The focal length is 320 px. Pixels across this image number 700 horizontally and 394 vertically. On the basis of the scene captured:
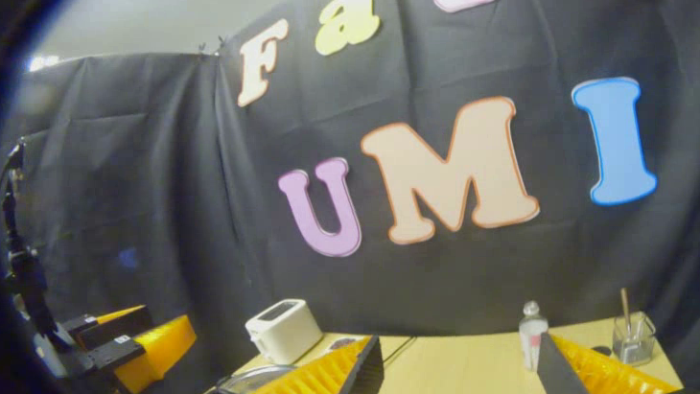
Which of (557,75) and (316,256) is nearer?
(557,75)

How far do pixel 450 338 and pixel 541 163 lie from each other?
0.592 m

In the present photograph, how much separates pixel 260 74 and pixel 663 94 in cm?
115.8

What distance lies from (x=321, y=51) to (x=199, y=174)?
643mm

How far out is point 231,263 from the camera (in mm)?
1112

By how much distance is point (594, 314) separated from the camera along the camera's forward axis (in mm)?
536

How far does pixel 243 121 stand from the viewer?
3.362 ft

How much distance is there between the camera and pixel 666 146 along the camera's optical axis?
40.4cm

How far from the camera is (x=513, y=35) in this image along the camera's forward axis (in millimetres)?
557

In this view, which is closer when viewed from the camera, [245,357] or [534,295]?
[534,295]

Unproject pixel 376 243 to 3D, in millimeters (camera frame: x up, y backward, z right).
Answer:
(-138, -813, 67)

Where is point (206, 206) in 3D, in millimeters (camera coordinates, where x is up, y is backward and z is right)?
(-32, -1071, -549)

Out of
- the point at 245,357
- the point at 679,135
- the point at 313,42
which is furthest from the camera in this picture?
the point at 245,357

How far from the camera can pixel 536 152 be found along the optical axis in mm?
573

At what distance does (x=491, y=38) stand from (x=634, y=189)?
1.732 ft

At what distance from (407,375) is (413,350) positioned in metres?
0.119

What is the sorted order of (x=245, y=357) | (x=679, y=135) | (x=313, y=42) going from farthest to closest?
(x=245, y=357) > (x=313, y=42) > (x=679, y=135)

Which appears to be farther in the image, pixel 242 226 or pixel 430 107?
pixel 242 226

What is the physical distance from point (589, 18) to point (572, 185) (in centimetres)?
48.9

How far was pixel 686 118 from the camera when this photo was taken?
0.362 meters

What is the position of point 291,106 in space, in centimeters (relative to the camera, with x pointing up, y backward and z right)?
(30.1, -89.5, -19.1)

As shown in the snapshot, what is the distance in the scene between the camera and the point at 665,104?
39.3cm

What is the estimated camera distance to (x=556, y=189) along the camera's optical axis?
559mm
